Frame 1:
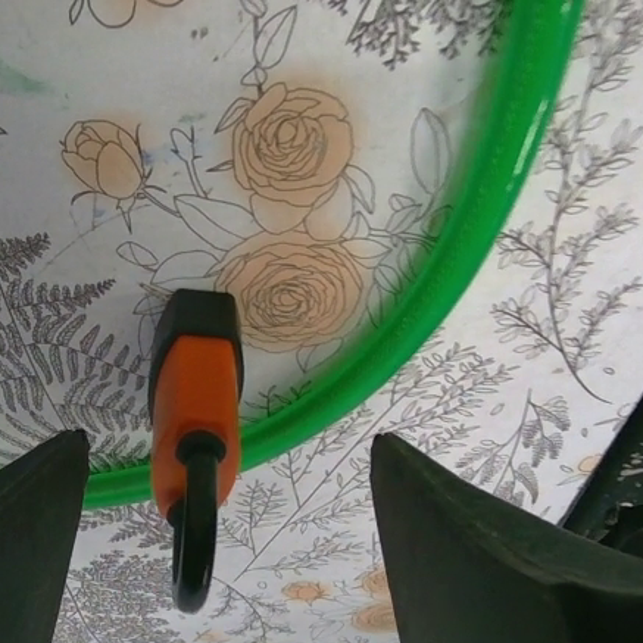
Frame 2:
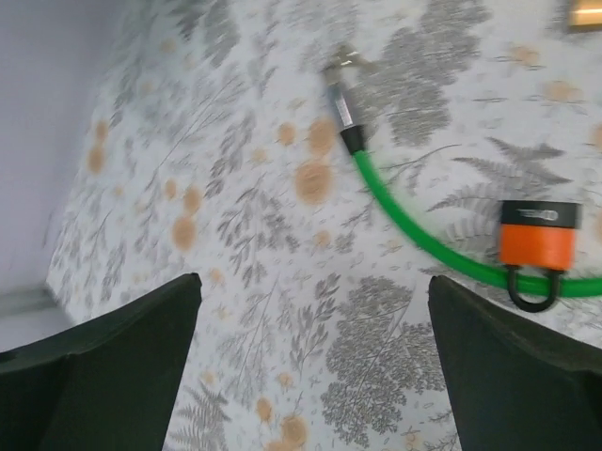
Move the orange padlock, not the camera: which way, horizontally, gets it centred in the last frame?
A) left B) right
A) left
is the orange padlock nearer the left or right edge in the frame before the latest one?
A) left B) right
A) left
